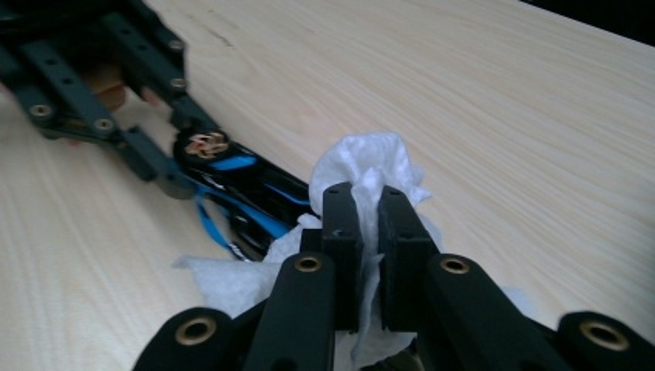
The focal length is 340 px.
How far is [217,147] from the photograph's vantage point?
147mm

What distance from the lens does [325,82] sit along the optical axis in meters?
0.297

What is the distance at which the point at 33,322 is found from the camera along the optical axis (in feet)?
0.528

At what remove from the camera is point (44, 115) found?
0.143m

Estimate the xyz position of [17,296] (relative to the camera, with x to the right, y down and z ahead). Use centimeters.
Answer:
(-15.7, 5.6, 16.9)

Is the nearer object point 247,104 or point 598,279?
point 598,279

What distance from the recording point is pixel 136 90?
0.204 meters

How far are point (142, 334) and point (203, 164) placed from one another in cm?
8.9

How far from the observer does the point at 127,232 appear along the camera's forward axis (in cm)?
19.4

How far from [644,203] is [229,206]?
0.840ft

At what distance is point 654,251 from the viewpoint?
7.56 inches

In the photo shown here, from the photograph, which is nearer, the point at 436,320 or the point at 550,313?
the point at 436,320

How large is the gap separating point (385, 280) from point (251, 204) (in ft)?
0.261

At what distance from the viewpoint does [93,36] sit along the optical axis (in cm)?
16.9

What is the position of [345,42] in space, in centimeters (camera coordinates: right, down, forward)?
(1.9, -14.6, 34.4)

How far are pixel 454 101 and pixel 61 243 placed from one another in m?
0.294

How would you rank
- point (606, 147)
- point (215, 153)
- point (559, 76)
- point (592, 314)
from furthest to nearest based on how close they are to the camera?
1. point (559, 76)
2. point (606, 147)
3. point (215, 153)
4. point (592, 314)

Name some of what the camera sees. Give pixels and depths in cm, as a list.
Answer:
- crumpled white wipe (363, 158): 11.3 cm
